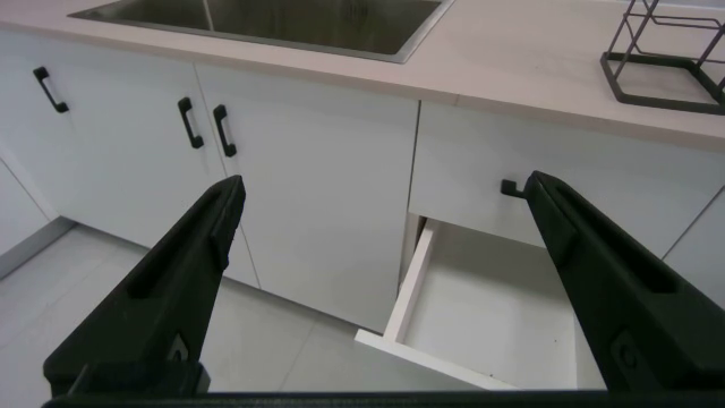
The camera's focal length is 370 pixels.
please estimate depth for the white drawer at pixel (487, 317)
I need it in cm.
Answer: Around 69.8cm
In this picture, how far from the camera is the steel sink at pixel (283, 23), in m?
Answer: Around 0.952m
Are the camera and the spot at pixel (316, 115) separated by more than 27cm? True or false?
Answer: True
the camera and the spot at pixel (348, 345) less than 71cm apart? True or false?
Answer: False
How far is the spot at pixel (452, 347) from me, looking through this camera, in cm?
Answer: Around 65.7cm
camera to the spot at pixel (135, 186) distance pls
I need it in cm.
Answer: Around 90.7cm
